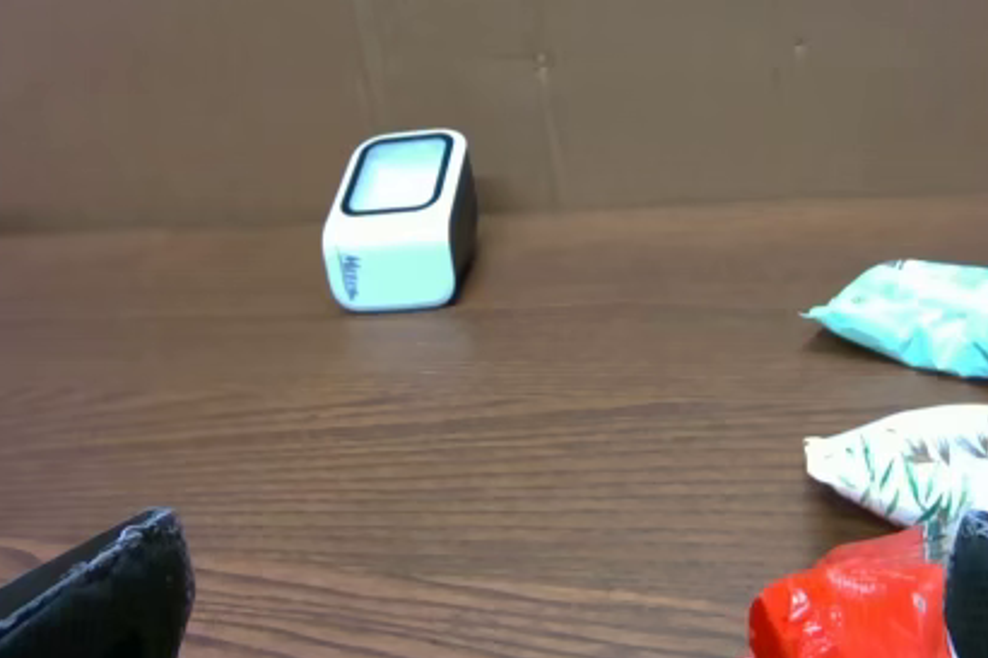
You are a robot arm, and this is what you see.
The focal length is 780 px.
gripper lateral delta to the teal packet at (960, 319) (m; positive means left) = -0.199
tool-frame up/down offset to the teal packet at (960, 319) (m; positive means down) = 0.117
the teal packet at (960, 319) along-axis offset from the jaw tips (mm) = 278
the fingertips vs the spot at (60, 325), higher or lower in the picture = lower
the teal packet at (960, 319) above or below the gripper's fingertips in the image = above
